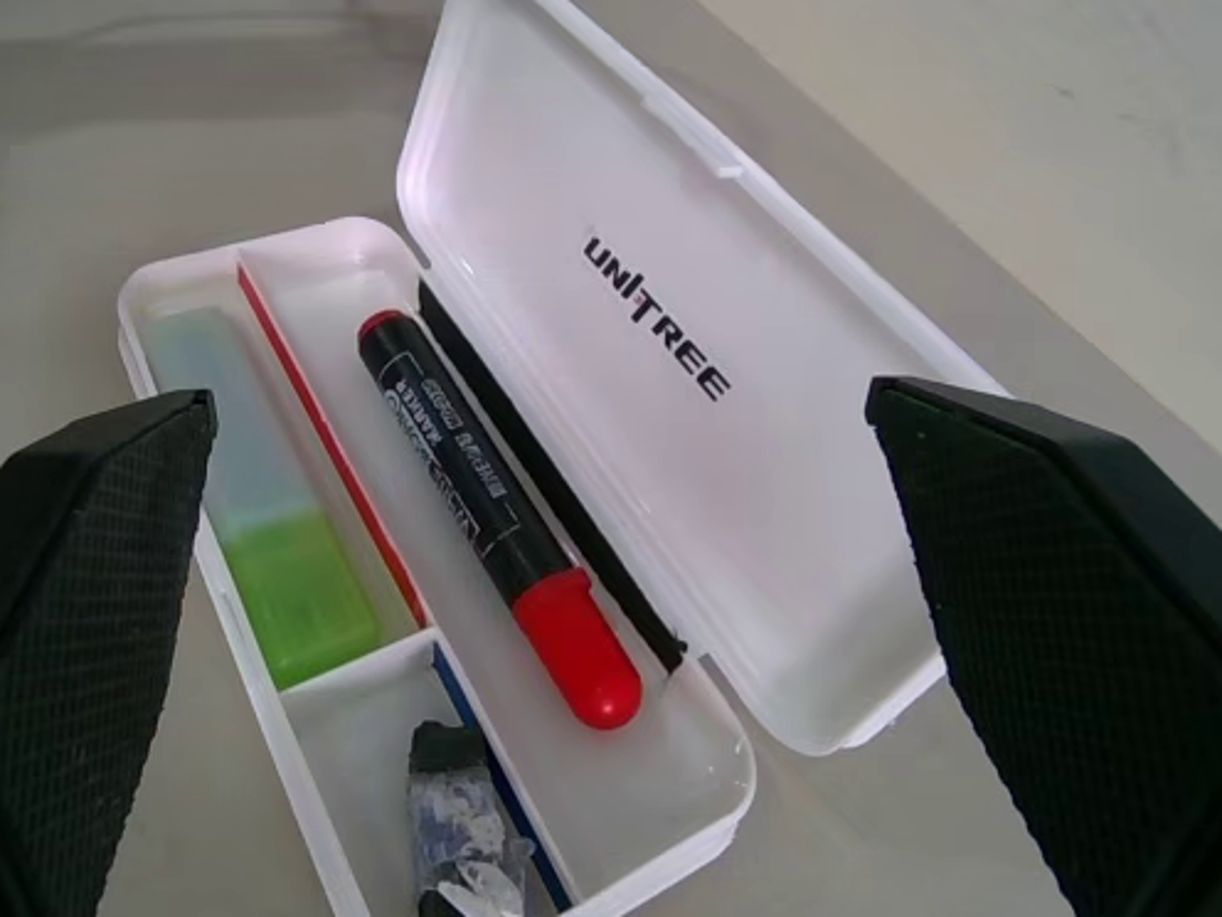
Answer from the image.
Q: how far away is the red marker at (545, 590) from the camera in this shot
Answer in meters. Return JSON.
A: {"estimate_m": 0.21}
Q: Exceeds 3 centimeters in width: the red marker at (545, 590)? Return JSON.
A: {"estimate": false}
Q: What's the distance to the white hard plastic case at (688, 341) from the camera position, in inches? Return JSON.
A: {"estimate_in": 9}
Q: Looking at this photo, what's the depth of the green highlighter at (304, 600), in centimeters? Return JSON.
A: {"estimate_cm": 21}
